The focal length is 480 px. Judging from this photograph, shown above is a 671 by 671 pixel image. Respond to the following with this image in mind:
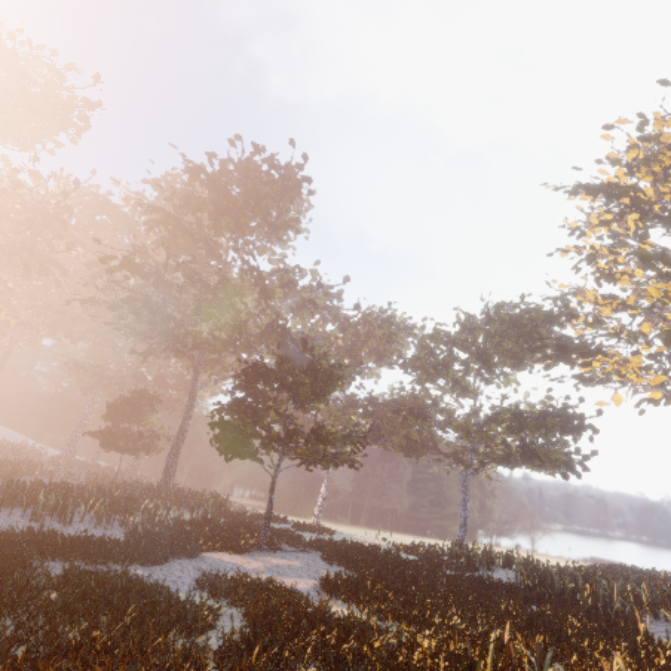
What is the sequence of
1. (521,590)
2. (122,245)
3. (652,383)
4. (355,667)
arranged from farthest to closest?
(122,245) → (652,383) → (521,590) → (355,667)

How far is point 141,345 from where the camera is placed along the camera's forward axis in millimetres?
50770

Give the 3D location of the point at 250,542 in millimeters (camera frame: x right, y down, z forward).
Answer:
(-3346, 7928, 19121)

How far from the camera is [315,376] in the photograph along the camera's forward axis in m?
21.4

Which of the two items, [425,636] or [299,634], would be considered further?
[425,636]

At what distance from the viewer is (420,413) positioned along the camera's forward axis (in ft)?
111

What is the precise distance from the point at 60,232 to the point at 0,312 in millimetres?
16477

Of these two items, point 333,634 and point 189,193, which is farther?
point 189,193

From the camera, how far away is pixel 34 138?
142ft

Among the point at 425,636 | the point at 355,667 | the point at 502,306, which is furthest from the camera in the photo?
the point at 502,306

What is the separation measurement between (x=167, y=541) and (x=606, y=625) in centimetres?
1368

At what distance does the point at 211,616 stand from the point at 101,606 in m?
2.06

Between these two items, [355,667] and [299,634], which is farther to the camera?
[299,634]

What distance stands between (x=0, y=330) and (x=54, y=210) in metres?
22.3

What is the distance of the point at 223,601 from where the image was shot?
39.2 feet

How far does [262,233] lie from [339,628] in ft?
103

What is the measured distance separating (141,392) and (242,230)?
15739mm

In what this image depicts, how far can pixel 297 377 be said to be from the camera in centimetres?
2067

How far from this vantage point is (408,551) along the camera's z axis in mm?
26640

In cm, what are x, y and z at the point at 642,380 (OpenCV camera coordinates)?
(1984, 276, 3149)

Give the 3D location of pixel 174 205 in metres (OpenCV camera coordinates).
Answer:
(-12.18, -9.93, 34.91)

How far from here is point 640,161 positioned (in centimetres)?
3317

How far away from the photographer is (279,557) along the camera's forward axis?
19172 mm
